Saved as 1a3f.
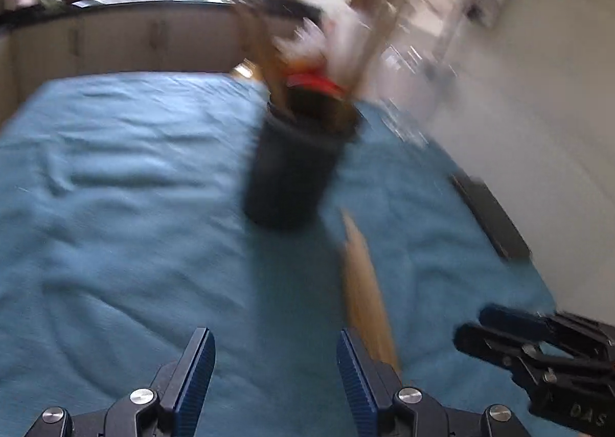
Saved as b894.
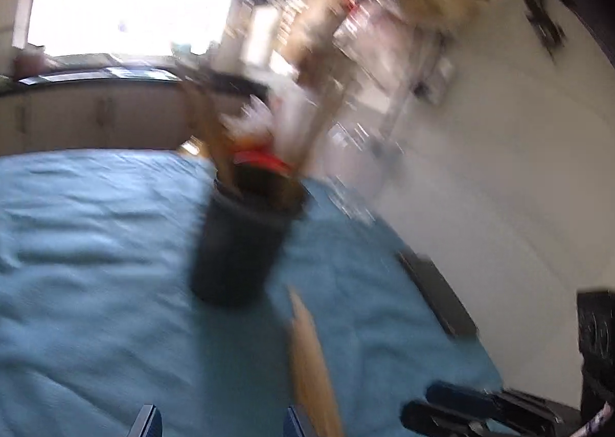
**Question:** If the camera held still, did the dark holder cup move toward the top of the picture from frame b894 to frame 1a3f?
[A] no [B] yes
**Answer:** [B] yes

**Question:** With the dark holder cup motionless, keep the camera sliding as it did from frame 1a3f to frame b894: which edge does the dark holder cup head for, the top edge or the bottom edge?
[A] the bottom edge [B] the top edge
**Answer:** [A] the bottom edge

